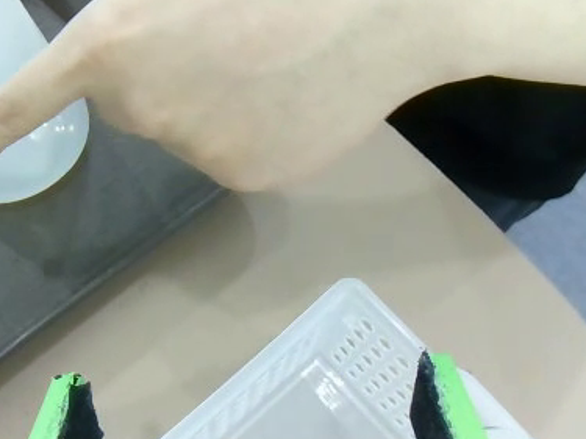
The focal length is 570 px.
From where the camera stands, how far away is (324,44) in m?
0.166

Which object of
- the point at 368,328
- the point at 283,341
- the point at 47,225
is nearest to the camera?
the point at 283,341

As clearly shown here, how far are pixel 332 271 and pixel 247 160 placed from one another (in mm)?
164

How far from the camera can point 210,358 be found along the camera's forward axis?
0.978ft

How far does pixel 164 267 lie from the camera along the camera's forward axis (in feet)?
1.048

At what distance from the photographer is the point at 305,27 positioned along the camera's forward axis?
163 millimetres

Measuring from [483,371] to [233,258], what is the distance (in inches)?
6.47

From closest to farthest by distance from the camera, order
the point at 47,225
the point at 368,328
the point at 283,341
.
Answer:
the point at 283,341 < the point at 368,328 < the point at 47,225

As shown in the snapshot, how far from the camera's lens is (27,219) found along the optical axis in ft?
1.031

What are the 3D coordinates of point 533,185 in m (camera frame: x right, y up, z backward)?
(0.226, 0.034, -0.499)

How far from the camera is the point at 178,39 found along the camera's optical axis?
6.32 inches

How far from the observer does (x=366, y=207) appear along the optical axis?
0.360 m

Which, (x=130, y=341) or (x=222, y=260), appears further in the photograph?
(x=222, y=260)

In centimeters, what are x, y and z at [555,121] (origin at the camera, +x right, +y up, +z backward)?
(21.3, 8.1, -42.2)

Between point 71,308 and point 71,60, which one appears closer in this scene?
point 71,60

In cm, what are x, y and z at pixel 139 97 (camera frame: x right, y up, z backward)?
(-4.7, 3.9, -17.0)

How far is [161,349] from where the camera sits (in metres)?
0.296

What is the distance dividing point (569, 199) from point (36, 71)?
1.529 meters

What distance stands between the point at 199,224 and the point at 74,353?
0.107 meters

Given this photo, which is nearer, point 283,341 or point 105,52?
point 105,52

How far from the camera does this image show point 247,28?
16.1 cm

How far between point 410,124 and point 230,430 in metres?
0.335

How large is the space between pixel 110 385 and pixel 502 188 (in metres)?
0.394
